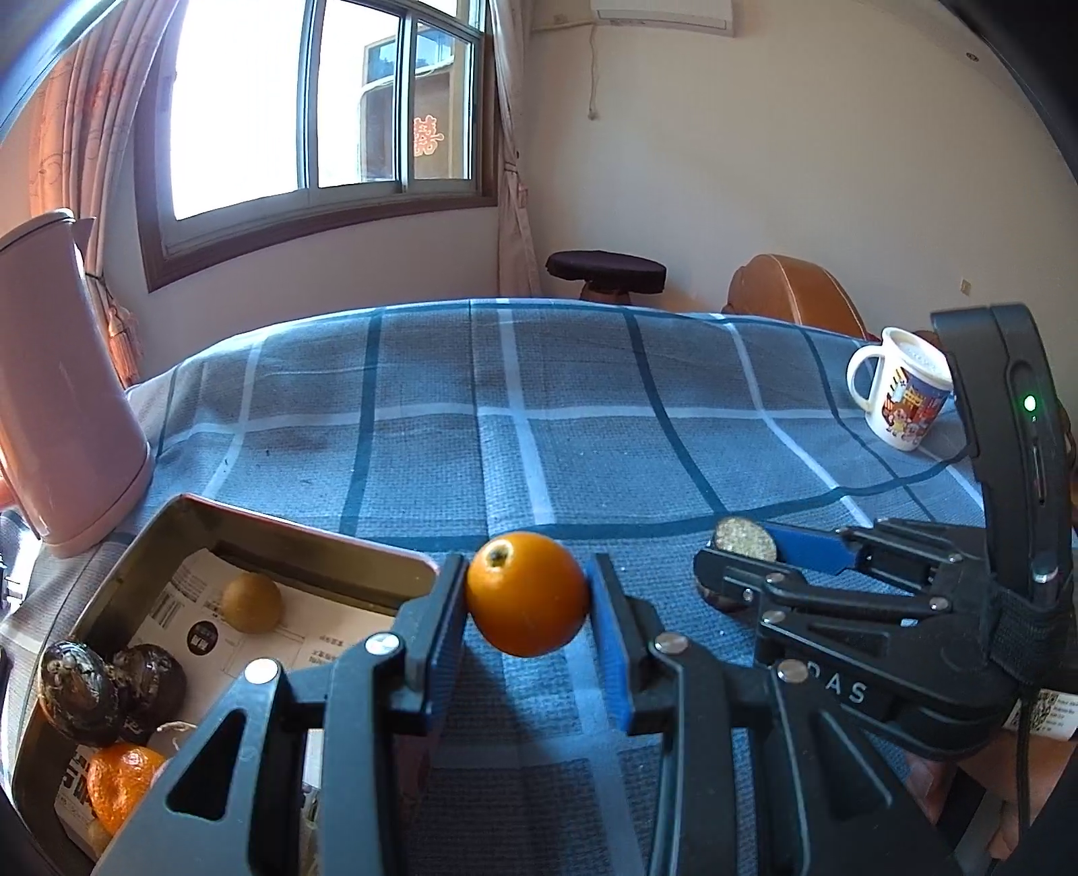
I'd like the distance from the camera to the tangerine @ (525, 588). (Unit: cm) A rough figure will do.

About 10 cm.

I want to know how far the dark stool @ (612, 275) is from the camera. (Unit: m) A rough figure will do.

About 1.75 m.

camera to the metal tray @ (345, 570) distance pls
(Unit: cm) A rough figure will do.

About 14 cm.

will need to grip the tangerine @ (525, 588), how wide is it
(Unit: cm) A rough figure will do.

About 3 cm.

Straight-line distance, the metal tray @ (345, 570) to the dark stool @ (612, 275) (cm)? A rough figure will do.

About 190 cm.

